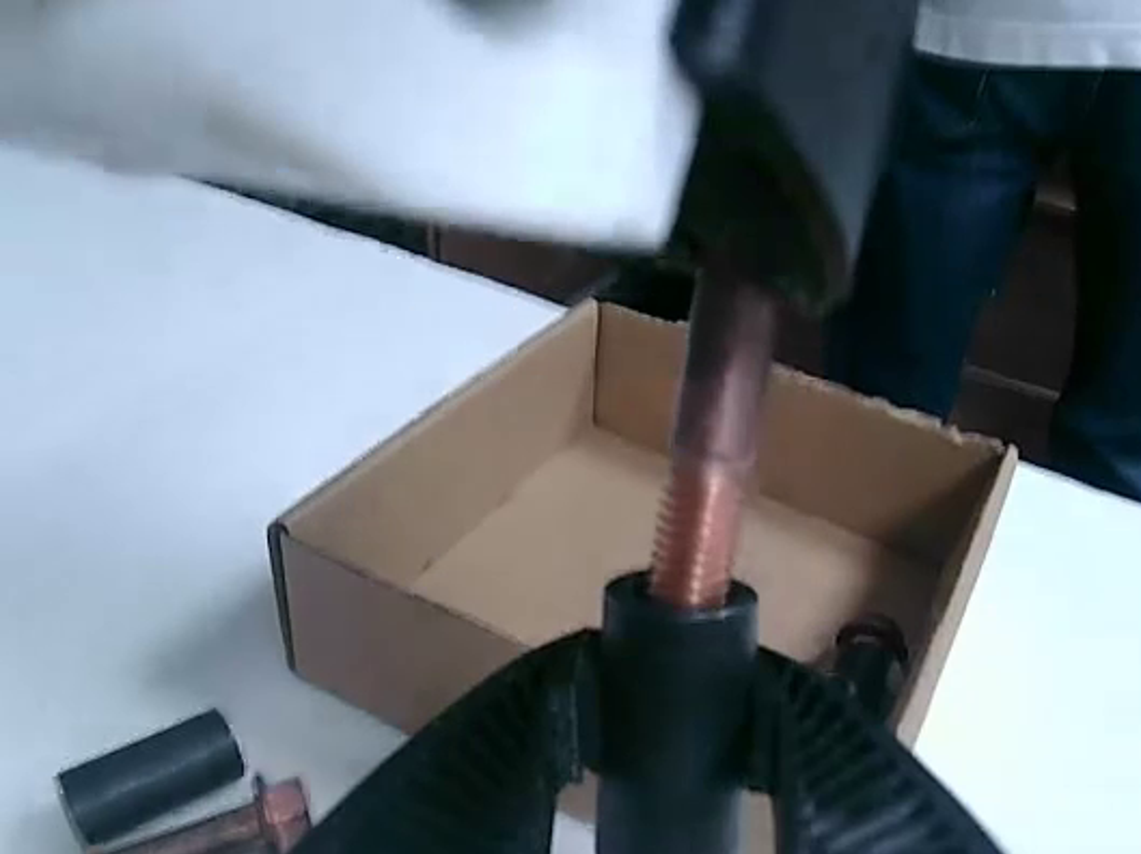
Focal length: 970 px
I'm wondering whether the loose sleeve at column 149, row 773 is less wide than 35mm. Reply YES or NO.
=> YES
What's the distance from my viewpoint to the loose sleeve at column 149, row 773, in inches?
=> It's 8.7in away.
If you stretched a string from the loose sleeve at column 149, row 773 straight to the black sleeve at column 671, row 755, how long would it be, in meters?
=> I'd say 0.158m.
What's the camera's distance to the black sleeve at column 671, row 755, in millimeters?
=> 124mm, roughly.
